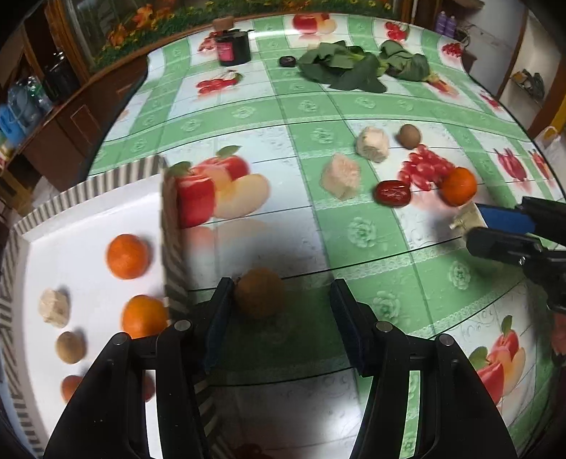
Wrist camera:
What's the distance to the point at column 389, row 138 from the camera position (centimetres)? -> About 18.4 cm.
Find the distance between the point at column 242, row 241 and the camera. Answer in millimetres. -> About 143 mm.
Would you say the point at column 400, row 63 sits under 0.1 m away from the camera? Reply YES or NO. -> NO.
